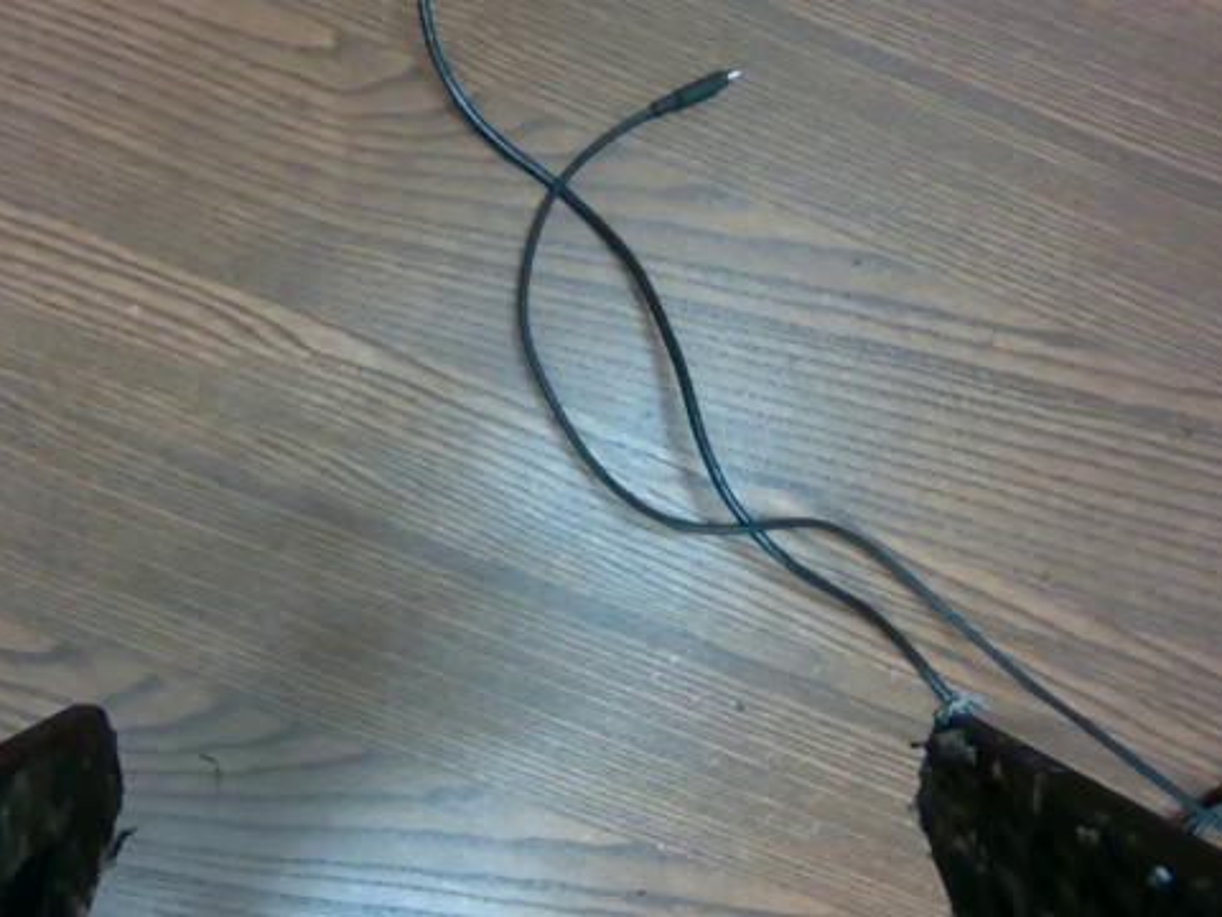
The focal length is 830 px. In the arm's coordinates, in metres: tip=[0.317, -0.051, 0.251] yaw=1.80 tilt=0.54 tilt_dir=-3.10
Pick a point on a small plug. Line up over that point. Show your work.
Small plug: at (714, 80)
Going straight down, the gripper lands at: (455, 580)
Error right in the image ≈ 0.113 m
Error up in the image ≈ 0.225 m
Image right, in the arm's axes = (cos(yaw), sin(yaw)) = (cos(1.80), sin(1.80)) = (-0.227, 0.974)
Image up, in the arm's axes = (-sin(yaw), cos(yaw)) = (-0.974, -0.227)
Move = error right * image right + error up * image up = 0.113 * (-0.227, 0.974) + 0.225 * (-0.974, -0.227) = (-0.245, 0.059) m
Target = tip + move = (0.317, -0.051) + (-0.245, 0.059) = (0.072, 0.008) m
Distance to move = sqrt((-0.245)^2 + 0.059^2) = 0.252 m
Lined up to begin with (within 0.02 m)? 0.252 >= 0.02, so no
